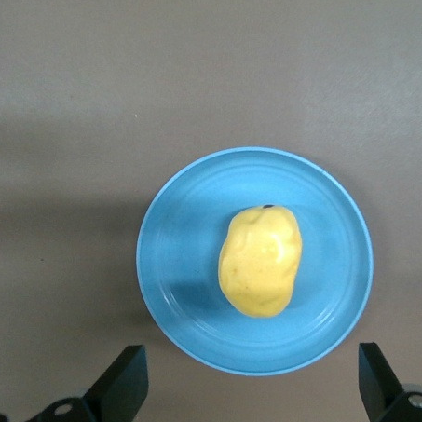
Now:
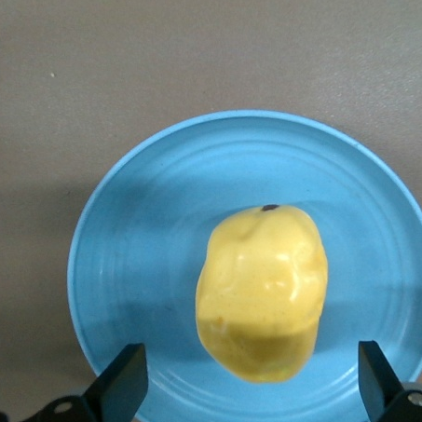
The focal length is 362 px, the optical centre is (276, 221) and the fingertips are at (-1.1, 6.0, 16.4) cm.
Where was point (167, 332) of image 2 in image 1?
[196, 288]
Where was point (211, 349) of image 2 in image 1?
[226, 291]
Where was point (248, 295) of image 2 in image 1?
[252, 256]
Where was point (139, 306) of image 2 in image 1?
[180, 272]
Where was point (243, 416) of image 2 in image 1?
[241, 347]
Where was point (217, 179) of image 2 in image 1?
[235, 188]
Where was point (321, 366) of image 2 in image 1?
[296, 316]
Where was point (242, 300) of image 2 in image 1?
[248, 258]
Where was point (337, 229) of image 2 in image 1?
[310, 224]
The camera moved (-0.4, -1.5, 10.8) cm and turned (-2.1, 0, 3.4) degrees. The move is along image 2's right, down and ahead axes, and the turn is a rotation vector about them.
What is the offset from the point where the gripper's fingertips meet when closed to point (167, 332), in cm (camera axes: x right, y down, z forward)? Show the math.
In image 1: (196, 288)
Lens distortion: small
Without the rotation = (196, 288) rotated by (2.1, 0, -3.4) degrees = (200, 279)
Disparity in y = 279 - 332 = -53 px
Pixels from centre = 279 - 221 = 58 px
Depth = (focal length * move down - pixels from centre * move ahead) / disparity = (362 * (-1.5) - 58 * 10.8) / (-53) = (-543 - 626.4) / (-53) = -1169.4 / (-53) = 22.1 cm
Right of the camera = (x - centre x) * depth / focal length = (167 - 276) * 22.1 / 362 = -6.7 cm
Down from the camera = (y - centre y) * depth / focal length = (332 - 221) * 22.1 / 362 = 6.8 cm
From the fingertips = (right, down, depth) - fingertips = (-6.7, 6.8, 22.1) - (-1.1, 6.0, 16.4) = (-5.6, 0.8, 5.7) cm
Would the fingertips close on that exact spot? no
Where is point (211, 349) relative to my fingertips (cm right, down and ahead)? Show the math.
In image 1: (226, 291)
Lens distortion: small
Without the rotation = (226, 291) rotated by (2.1, 0, -3.4) degrees = (230, 280)
Disparity in y = 280 - 349 = -69 px
Pixels from centre = 280 - 221 = 59 px
Depth = (focal length * move down - pixels from centre * move ahead) / disparity = (362 * (-1.5) - 59 * 10.8) / (-69) = (-543 - 637.2) / (-69) = -1180.2 / (-69) = 17.1 cm
Right of the camera = (x - centre x) * depth / focal length = (211 - 276) * 17.1 / 362 = -3.1 cm
Down from the camera = (y - centre y) * depth / focal length = (349 - 221) * 17.1 / 362 = 6.0 cm
From the fingertips = (right, down, depth) - fingertips = (-3.1, 6.0, 17.1) - (-1.1, 6.0, 16.4) = (-2.0, 0.0, 0.7) cm
Would the fingertips close on that exact spot? maybe
